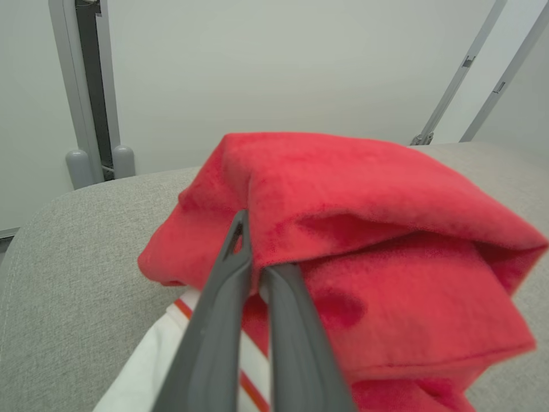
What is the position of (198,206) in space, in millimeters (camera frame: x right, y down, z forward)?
(-34, 0, 122)

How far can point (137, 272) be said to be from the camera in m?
0.207

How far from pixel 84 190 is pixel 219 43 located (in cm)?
37.0

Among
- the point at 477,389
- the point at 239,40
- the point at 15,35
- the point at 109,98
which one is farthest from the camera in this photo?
the point at 239,40

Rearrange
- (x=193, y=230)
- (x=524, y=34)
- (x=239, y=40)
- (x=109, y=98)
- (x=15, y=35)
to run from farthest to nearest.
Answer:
1. (x=524, y=34)
2. (x=239, y=40)
3. (x=109, y=98)
4. (x=15, y=35)
5. (x=193, y=230)

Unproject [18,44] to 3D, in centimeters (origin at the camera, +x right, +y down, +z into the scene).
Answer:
(-36.6, -23.1, 35.7)

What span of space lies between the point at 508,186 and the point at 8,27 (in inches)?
31.64

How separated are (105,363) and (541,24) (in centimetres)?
122.1

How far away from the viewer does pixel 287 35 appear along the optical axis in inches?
22.24

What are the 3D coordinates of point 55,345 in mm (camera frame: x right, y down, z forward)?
(-138, 89, 164)

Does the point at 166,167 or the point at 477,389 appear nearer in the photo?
the point at 477,389

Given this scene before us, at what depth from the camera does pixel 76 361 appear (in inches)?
6.21

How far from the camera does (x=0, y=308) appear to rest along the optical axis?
189mm

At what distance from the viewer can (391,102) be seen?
89.1 cm

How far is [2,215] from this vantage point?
19.29 inches

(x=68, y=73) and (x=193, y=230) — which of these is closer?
(x=193, y=230)

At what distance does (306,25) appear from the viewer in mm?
571

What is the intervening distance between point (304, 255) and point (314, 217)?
0.011 meters

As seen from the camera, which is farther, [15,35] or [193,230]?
[15,35]

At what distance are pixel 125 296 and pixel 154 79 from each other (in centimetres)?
43.4

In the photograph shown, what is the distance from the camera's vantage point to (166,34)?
1.481 ft

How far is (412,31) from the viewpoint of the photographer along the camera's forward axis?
2.400 feet

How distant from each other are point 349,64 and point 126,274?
70.6 centimetres
